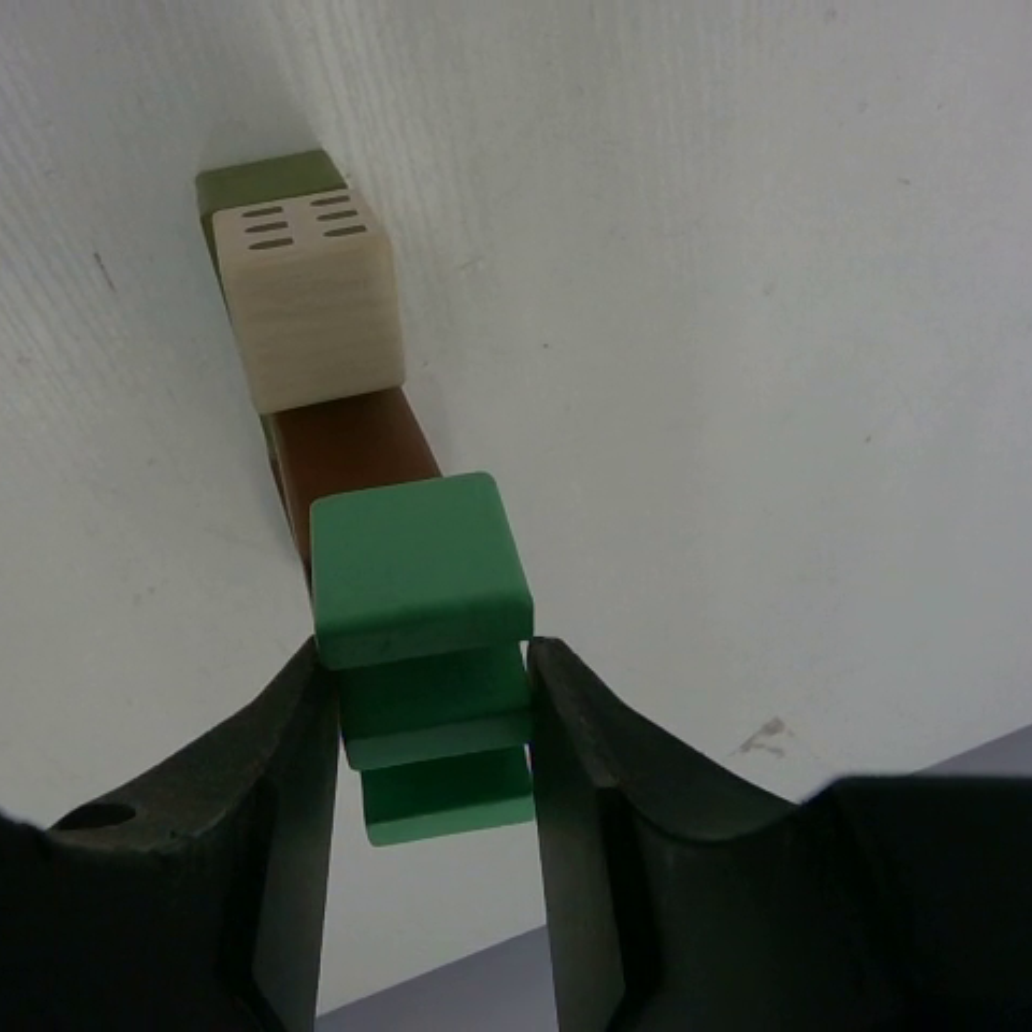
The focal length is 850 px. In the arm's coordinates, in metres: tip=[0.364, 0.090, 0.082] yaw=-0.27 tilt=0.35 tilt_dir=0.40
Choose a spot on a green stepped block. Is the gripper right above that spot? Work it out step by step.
Green stepped block: pixel (454, 704)
Going straight down, the gripper lands at: (441, 631)
Error right in the picture ≈ -0.003 m
Error up in the picture ≈ 0.004 m
Picture right, in the arm's axes = (cos(yaw), sin(yaw)) = (cos(-0.27), sin(-0.27)) = (0.964, -0.267)
Picture up, in the arm's axes = (-sin(yaw), cos(yaw)) = (0.267, 0.964)
Move = error right · picture right + error up · picture up = -0.003 · (0.964, -0.267) + 0.004 · (0.267, 0.964) = (-0.002, 0.005) m
New position = tip + move = (0.364, 0.090) + (-0.002, 0.005) = (0.362, 0.095) m
Distance to move = √((-0.002)² + 0.005²) = 0.005 m
Lined up (within 0.02 m)? 0.005 < 0.02, so yes
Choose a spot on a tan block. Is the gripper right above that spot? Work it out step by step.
Tan block: pixel (306, 263)
Going straight down, the gripper lands at: (441, 631)
Error right in the picture ≈ -0.013 m
Error up in the picture ≈ 0.055 m
Picture right, in the arm's axes = (cos(yaw), sin(yaw)) = (cos(-0.27), sin(-0.27)) = (0.964, -0.267)
Picture up, in the arm's axes = (-sin(yaw), cos(yaw)) = (0.267, 0.964)
Move = error right · picture right + error up · picture up = -0.013 · (0.964, -0.267) + 0.055 · (0.267, 0.964) = (0.002, 0.056) m
New position = tip + move = (0.364, 0.090) + (0.002, 0.056) = (0.366, 0.146) m
Distance to move = √(0.002² + 0.056²) = 0.056 m
Lined up (within 0.02 m)? 0.056 ≥ 0.02, so no
